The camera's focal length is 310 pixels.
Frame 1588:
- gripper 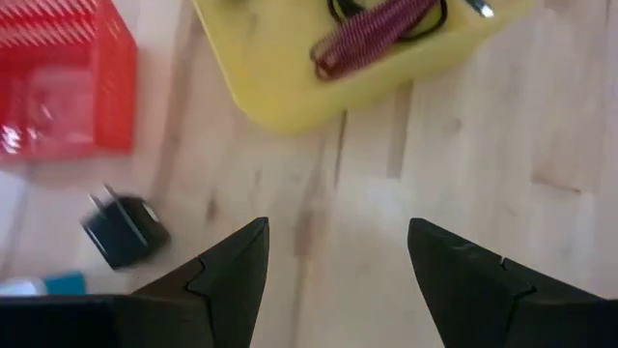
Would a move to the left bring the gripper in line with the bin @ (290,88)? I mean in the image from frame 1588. Yes
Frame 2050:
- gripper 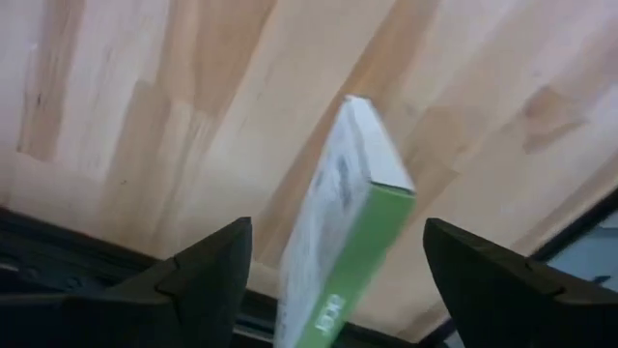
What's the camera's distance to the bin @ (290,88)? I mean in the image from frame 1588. 24 centimeters
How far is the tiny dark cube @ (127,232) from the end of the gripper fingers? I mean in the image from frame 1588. 15 centimeters
